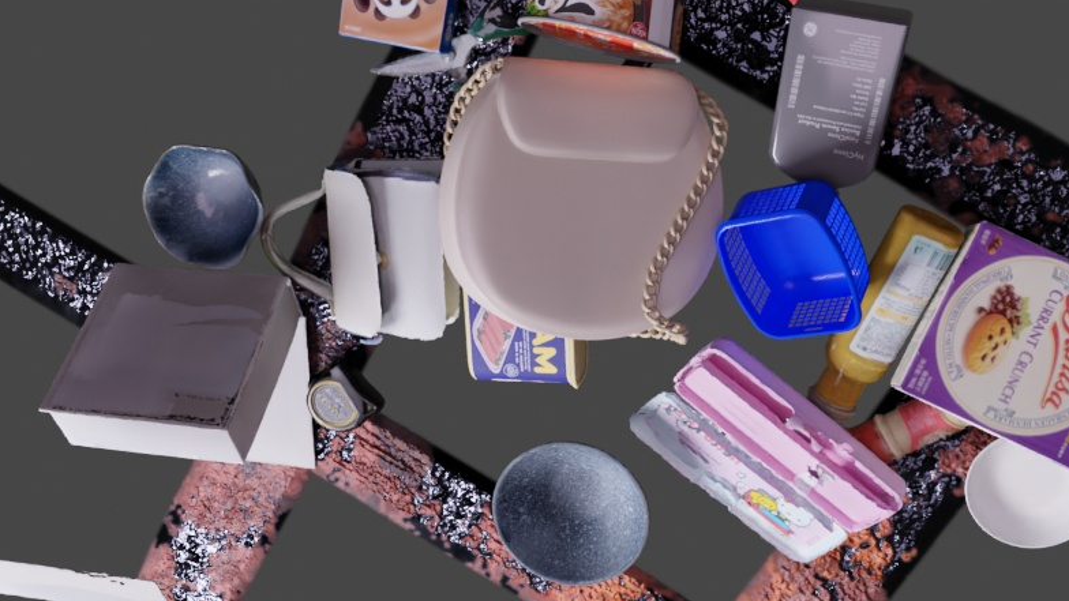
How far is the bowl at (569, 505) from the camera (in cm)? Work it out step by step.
Edge pixels: (492, 513), (648, 513)
Physical size ≈ 13.7 cm
Apparent size = 648 - 492 = 156 px
Focal length ≈ 1250 px
Depth = focal length × physical size / apparent size = 1250 × 13.7 / 156 = 109.8 cm
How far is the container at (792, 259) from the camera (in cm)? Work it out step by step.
Edge pixels: (792, 183), (792, 339)
Physical size ≈ 11.9 cm
Apparent size = 339 - 183 = 156 px
Depth = focal length × physical size / apparent size = 1250 × 11.9 / 156 = 95.4 cm
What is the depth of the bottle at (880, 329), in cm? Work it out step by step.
Edge pixels: (936, 213), (825, 413)
Physical size ≈ 18.1 cm
Apparent size = √((936 - 825)² + (413 - 213)²) = 229 px
Depth = focal length × physical size / apparent size = 1250 × 18.1 / 229 = 98.8 cm
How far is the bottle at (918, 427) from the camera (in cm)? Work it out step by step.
Edge pixels: (851, 432), (971, 425)
Physical size ≈ 9.7 cm
Apparent size = √((971 - 851)² + (432 - 425)²) = 120 px
Depth = focal length × physical size / apparent size = 1250 × 9.7 / 120 = 101.0 cm
